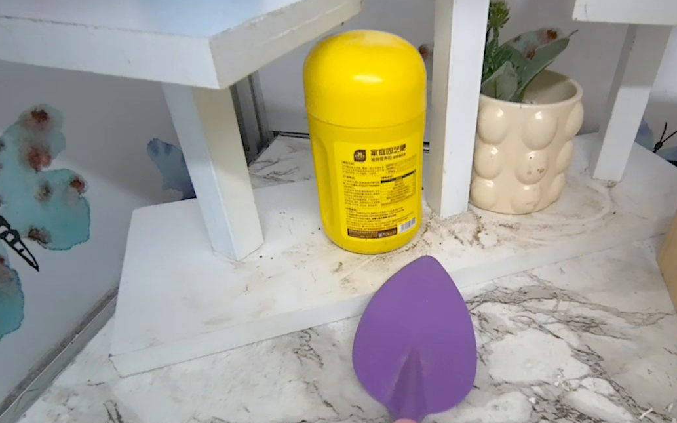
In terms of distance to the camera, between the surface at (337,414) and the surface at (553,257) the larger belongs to the surface at (553,257).
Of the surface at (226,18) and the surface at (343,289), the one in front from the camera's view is the surface at (226,18).
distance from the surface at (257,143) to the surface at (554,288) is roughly 35.3 centimetres
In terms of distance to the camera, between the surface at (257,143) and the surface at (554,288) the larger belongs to the surface at (257,143).
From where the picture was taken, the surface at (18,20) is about 19.6 centimetres away.
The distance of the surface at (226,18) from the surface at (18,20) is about 7.4 centimetres.
